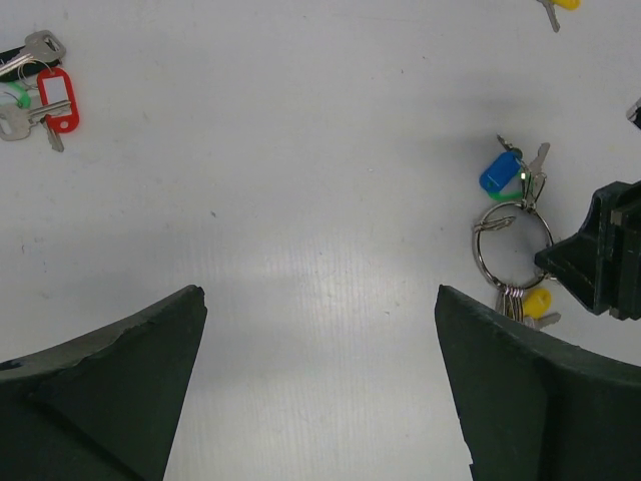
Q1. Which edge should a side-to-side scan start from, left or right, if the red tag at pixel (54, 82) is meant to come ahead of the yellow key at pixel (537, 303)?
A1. Left

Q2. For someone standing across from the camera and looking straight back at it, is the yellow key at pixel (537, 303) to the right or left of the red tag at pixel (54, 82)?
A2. Left

